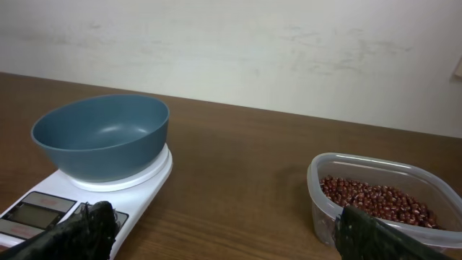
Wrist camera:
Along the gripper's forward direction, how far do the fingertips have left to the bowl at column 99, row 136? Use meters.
0.271m more.
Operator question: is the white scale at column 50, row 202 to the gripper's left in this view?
yes
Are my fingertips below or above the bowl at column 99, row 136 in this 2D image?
In the 2D image, the fingertips are below the bowl at column 99, row 136.
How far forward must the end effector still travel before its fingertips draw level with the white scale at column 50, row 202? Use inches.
I'd say 5.9in.
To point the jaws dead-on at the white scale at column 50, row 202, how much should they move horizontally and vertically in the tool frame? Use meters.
Shift 0.222m left and 0.131m down.
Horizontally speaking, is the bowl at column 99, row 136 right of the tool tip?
no
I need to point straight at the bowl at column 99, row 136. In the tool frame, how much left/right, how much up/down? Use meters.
You'd move 0.214m left and 0.098m down.
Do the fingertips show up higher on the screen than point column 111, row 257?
Yes.
